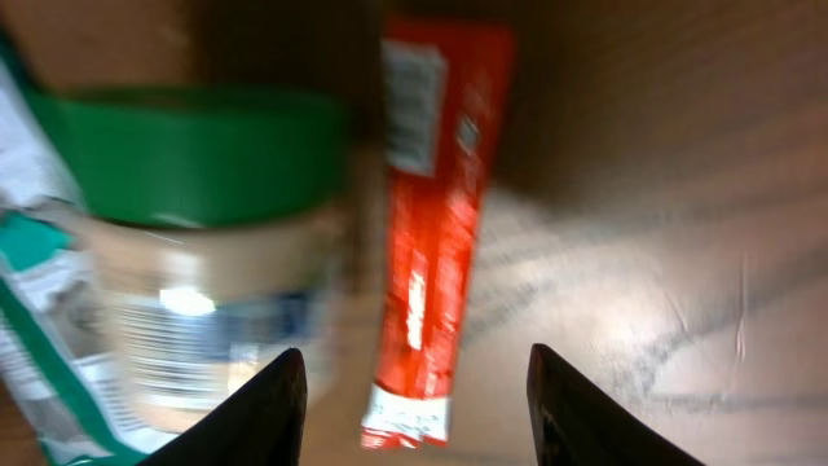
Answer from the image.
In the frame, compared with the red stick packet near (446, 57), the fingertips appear lower.
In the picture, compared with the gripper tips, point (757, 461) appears lower.
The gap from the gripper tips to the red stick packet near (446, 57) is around 7.8cm.
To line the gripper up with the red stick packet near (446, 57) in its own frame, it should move 0.9cm to the right and 6.7cm up.
